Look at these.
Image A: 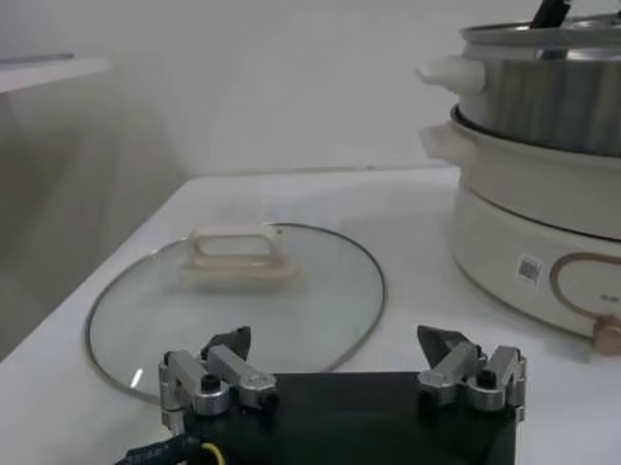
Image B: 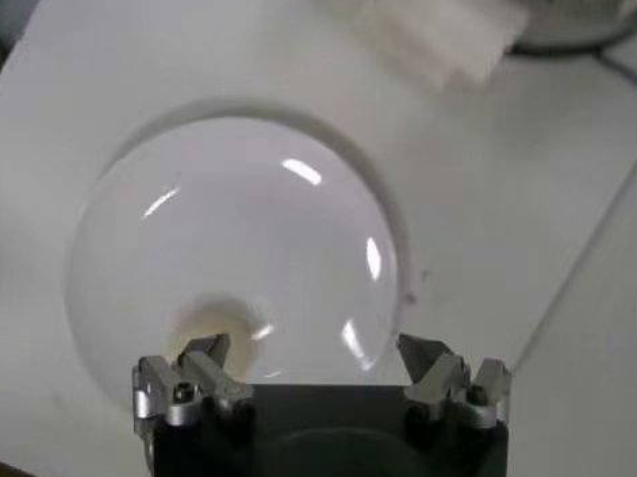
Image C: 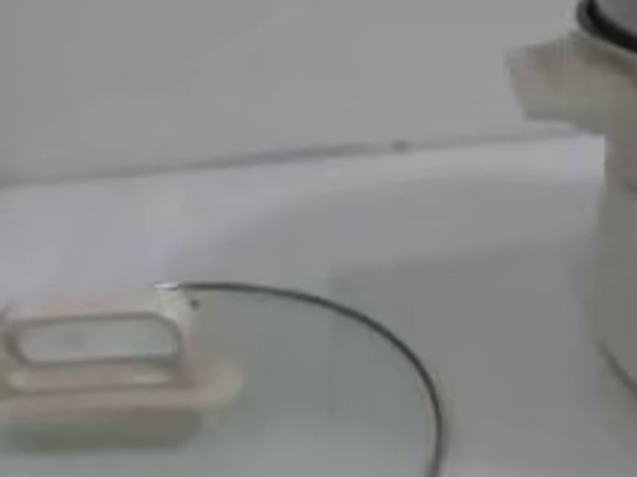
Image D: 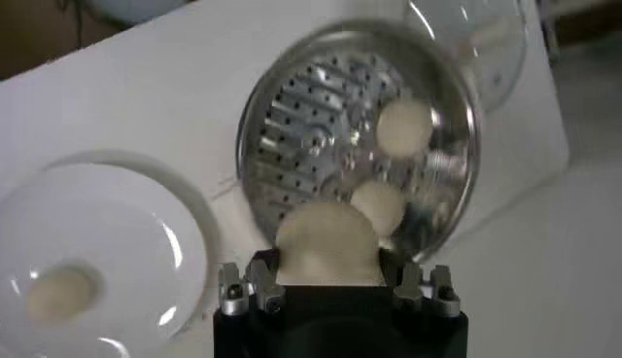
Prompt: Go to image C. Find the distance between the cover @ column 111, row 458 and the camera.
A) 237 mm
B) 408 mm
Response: B

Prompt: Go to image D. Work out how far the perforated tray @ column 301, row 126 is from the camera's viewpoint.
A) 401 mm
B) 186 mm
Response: A

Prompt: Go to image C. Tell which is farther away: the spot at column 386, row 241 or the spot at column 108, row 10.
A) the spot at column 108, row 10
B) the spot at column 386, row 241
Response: A

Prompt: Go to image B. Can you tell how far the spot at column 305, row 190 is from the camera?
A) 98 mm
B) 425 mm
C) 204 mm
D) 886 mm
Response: B

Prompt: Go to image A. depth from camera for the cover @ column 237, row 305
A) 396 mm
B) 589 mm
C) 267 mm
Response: A

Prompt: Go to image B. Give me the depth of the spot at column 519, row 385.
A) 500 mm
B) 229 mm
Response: A

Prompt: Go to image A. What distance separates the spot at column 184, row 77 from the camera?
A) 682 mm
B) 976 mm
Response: A

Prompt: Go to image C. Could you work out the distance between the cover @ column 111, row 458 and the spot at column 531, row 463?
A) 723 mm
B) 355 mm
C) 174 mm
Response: C

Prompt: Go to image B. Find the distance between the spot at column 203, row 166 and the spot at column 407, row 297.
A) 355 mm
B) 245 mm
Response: B

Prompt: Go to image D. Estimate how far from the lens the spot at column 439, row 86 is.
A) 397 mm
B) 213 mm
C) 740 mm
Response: A

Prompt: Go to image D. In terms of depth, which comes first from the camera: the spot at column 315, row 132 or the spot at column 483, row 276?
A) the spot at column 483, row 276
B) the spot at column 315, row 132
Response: B

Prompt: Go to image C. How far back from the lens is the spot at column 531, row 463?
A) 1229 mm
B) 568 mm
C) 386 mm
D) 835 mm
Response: C

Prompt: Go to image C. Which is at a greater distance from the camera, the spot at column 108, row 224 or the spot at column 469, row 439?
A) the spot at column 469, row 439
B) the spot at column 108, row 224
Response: B

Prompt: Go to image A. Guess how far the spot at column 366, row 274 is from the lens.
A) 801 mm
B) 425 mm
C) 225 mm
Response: B

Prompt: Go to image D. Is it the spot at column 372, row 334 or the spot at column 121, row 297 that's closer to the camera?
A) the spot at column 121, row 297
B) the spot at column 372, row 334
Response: B

